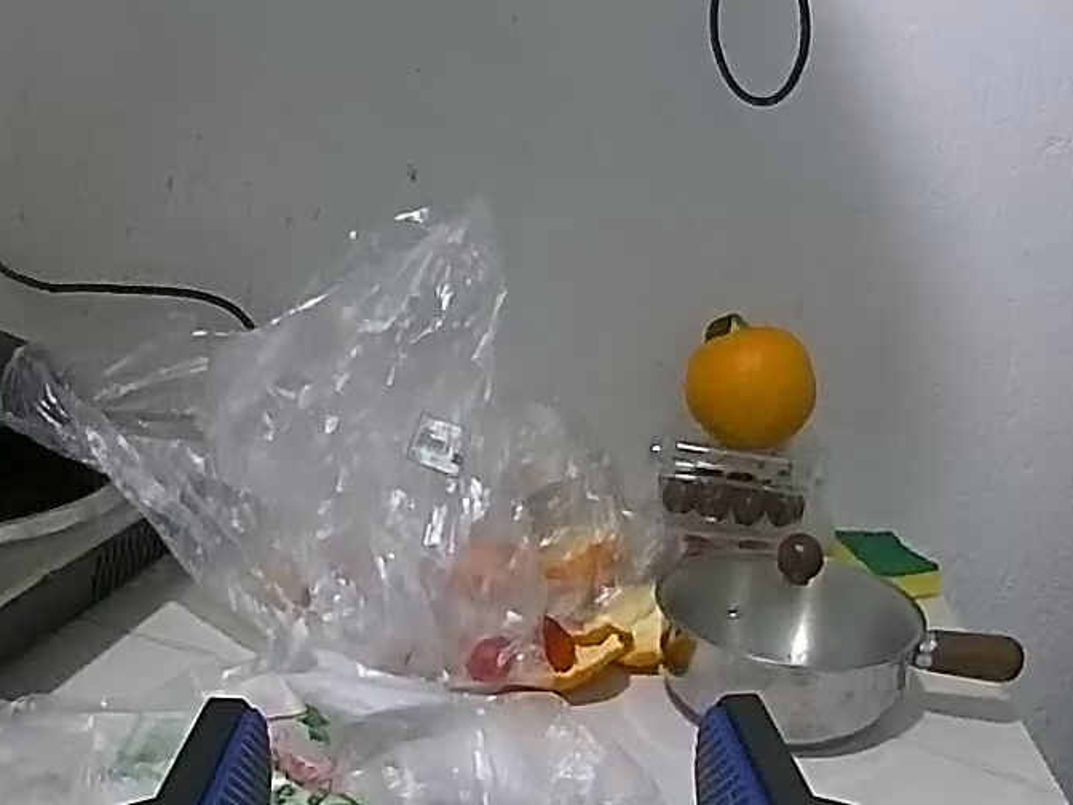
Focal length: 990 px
Query: Which side edge of the image does the large orange at 749,382 fail to be nearer to than the brown handle at 979,655, left or right?
Result: Right
Query: Does dragging the brown handle at 979,655 rightward take it away from the middle of the image?
Result: Yes
Query: If this image were a map with north pointing up, which of the large orange at 749,382 or the brown handle at 979,655 would lie further north?
Result: The large orange
Query: Suppose someone pokes the large orange at 749,382 so it slides left in the picture; does it go toward the centre or away from the centre of the frame?
Result: Toward the centre
